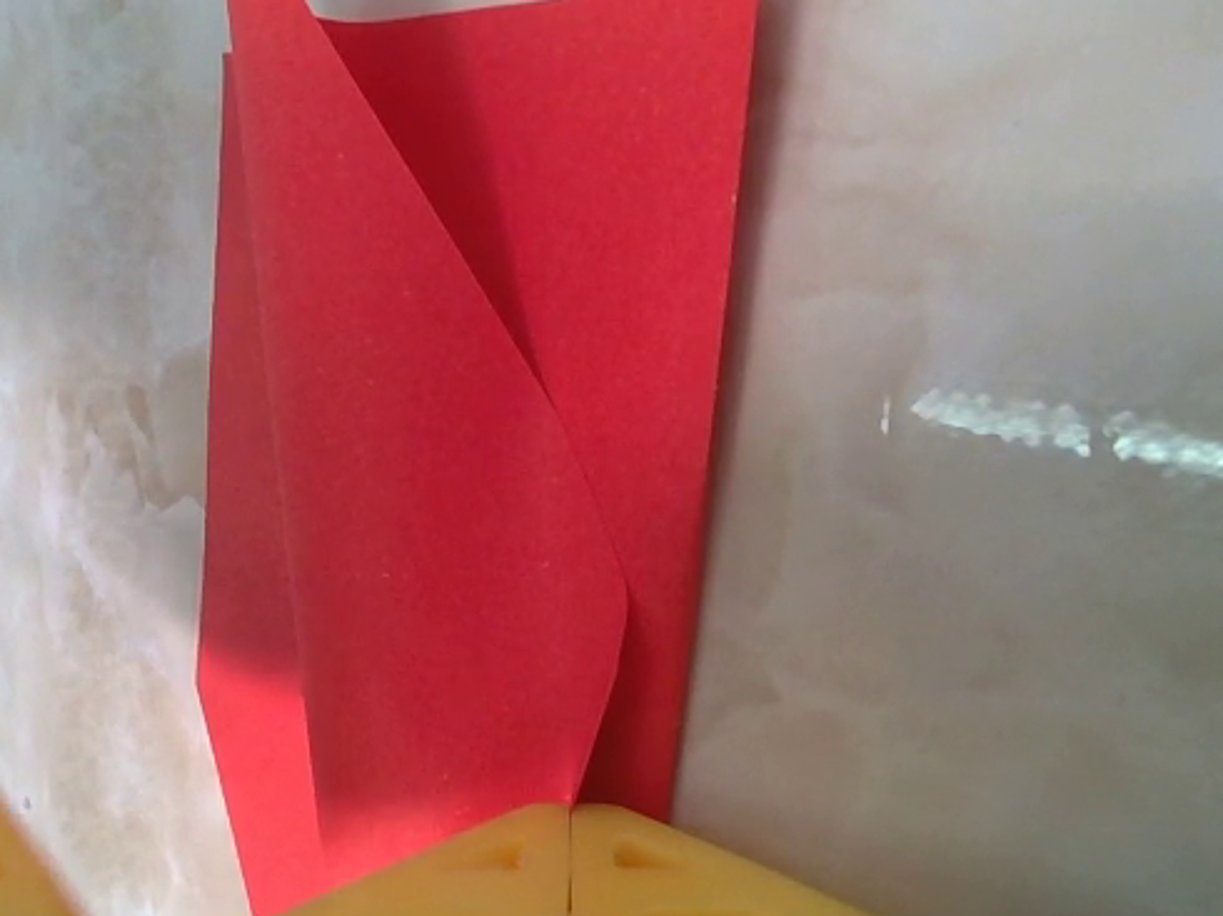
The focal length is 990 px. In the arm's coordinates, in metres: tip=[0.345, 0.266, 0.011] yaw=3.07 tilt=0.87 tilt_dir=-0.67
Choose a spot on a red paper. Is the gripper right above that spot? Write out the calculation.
Red paper: at (477, 205)
Where the gripper would land: (601, 845)
Error right in the image ≈ -0.010 m
Error up in the image ≈ 0.062 m
Image right, in the arm's axes = (cos(yaw), sin(yaw)) = (cos(3.07), sin(3.07)) = (-0.997, 0.072)
Image up, in the arm's axes = (-sin(yaw), cos(yaw)) = (-0.072, -0.997)
Move = error right × image right + error up × image up = -0.010 × (-0.997, 0.072) + 0.062 × (-0.072, -0.997) = (0.006, -0.063) m
Target = tip + move = (0.345, 0.266) + (0.006, -0.063) = (0.351, 0.203) m
Distance to move = √(0.006² + (-0.063)²) = 0.063 m
Lined up (within 0.02 m)? 0.063 ≥ 0.02, so no
